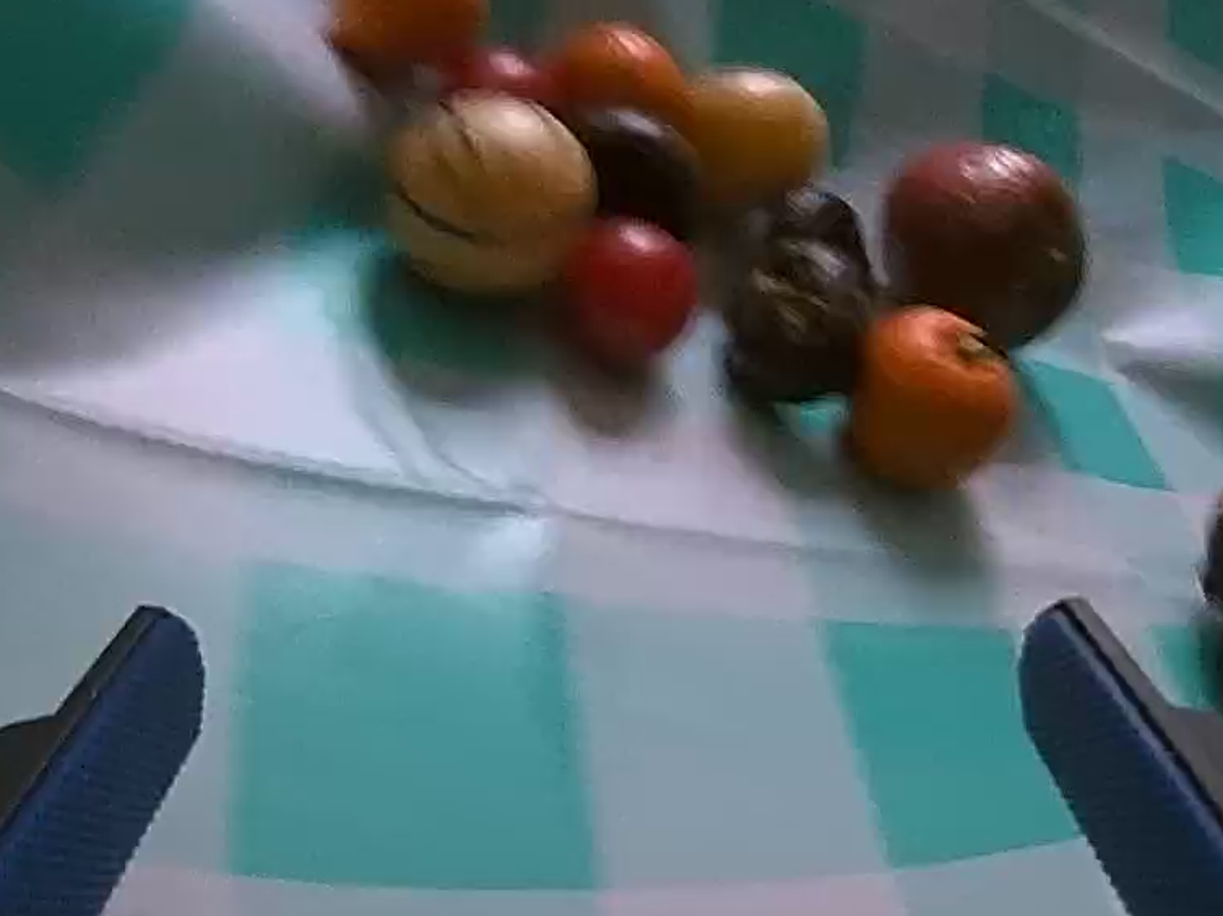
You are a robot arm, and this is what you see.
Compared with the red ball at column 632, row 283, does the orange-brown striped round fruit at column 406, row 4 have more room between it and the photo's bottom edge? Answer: yes
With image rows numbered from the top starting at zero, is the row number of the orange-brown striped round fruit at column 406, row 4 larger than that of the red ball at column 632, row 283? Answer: no
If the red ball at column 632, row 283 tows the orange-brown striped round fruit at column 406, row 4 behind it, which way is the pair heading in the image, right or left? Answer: right
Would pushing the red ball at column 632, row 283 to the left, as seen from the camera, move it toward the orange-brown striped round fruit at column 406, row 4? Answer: yes
